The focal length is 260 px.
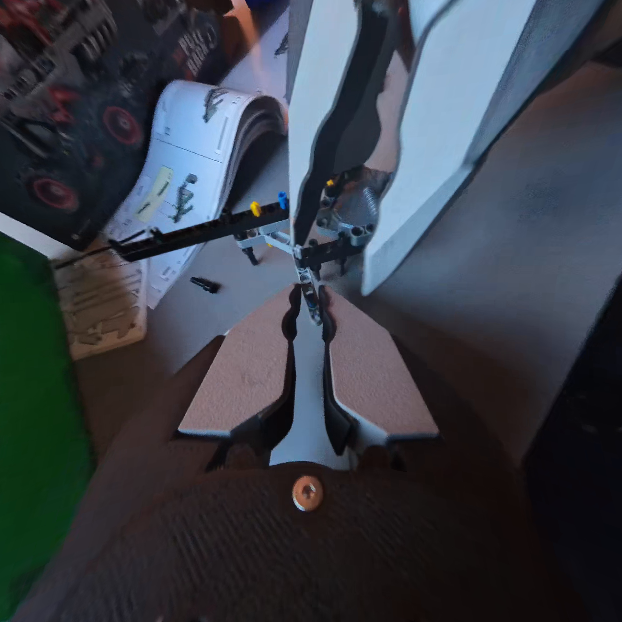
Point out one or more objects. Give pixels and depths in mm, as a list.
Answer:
- grey block [346,232]: 146 mm
- loose black pin [205,284]: 196 mm
- sticker sheet [101,303]: 225 mm
- green bin [30,370]: 175 mm
- long black beam [201,232]: 150 mm
- dark lego box [67,101]: 205 mm

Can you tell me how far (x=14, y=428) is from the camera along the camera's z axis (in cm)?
14.6

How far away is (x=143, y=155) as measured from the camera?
263mm

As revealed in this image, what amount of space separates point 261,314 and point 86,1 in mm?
287

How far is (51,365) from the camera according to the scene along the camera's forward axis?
191 mm

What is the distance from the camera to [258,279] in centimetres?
19.1

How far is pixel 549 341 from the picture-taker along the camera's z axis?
13.1 cm

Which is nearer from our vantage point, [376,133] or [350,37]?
[350,37]

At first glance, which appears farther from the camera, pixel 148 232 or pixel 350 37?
pixel 148 232

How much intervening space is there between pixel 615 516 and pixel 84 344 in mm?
366

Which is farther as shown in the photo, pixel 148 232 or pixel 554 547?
pixel 148 232

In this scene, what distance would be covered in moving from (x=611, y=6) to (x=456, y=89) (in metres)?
0.03

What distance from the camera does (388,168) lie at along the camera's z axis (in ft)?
0.63

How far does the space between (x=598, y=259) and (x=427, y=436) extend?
15.3 cm

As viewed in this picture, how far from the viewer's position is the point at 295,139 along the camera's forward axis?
4.64 inches

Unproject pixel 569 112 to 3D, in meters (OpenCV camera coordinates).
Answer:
(0.165, -0.127, 0.167)

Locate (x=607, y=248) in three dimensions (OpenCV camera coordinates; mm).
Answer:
(155, -33, 137)

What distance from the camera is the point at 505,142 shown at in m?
0.17
